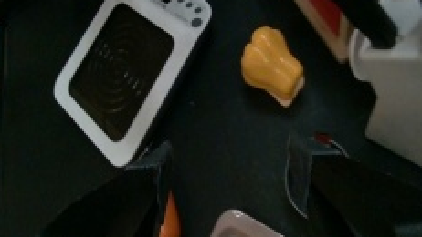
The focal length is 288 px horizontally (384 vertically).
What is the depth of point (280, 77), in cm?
27.9
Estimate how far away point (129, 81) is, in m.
0.340
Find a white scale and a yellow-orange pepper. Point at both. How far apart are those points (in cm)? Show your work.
White scale: pixel (134, 59), depth ≈ 34.7 cm
Yellow-orange pepper: pixel (269, 64), depth ≈ 28.0 cm
Difference in the image plane ≈ 15.2 cm
Depth difference = 34.7 - 28.0 = 6.7 cm
Straight-line distance = √(difference in the image plane² + depth difference²) = √(15.2² + 6.7²) = 16.6 cm
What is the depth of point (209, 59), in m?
0.353
